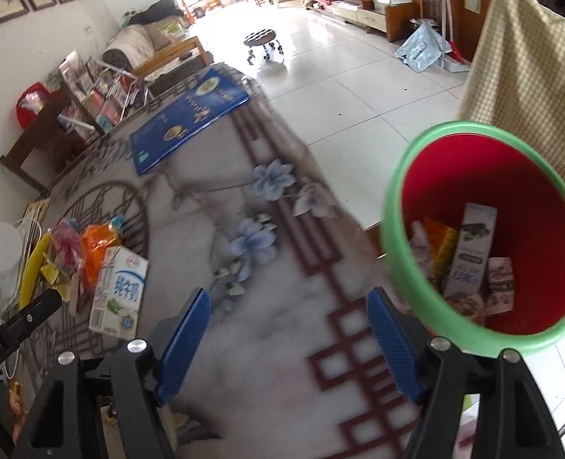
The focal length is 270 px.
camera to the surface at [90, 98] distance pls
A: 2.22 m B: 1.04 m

B

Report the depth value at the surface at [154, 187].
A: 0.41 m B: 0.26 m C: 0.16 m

A

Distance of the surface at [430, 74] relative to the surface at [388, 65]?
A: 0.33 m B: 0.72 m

A

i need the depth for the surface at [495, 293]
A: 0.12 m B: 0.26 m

B

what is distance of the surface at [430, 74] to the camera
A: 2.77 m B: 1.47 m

B

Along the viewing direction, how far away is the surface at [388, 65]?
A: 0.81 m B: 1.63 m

B

